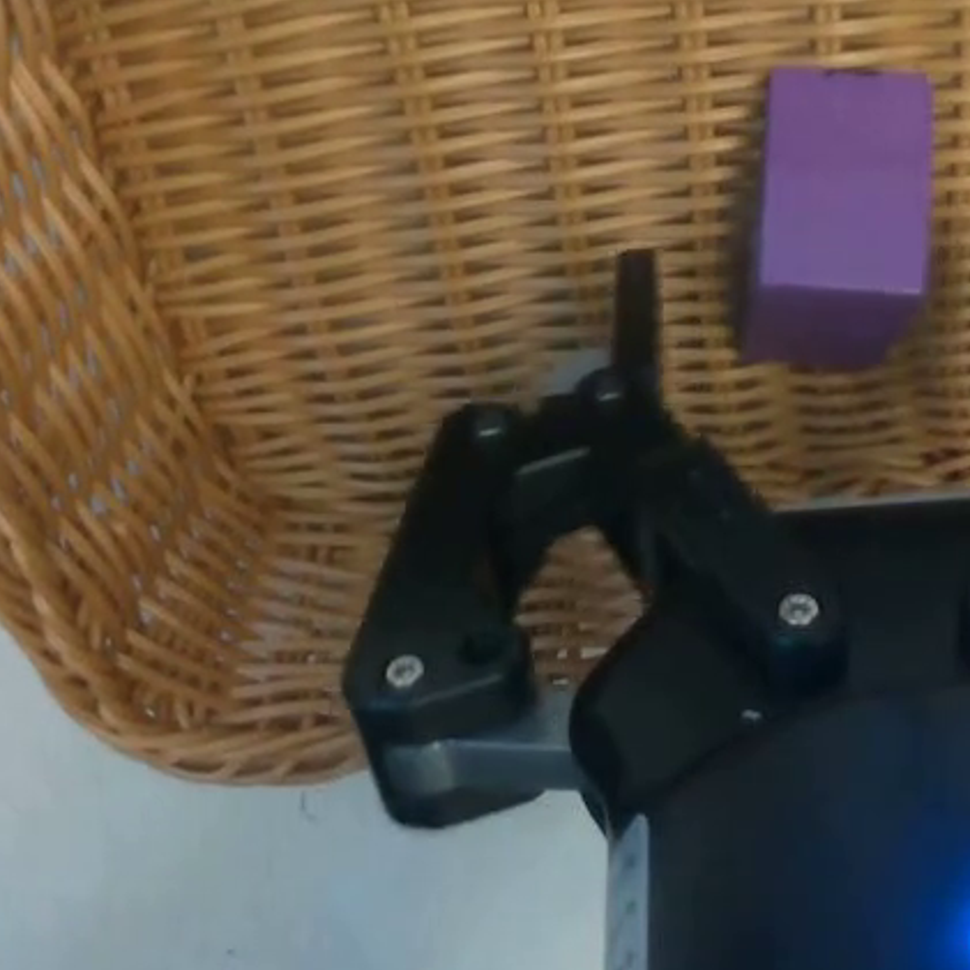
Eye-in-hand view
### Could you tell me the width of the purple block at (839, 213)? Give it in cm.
3.2

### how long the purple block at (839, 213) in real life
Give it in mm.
61

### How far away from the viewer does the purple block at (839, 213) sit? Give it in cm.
25.4

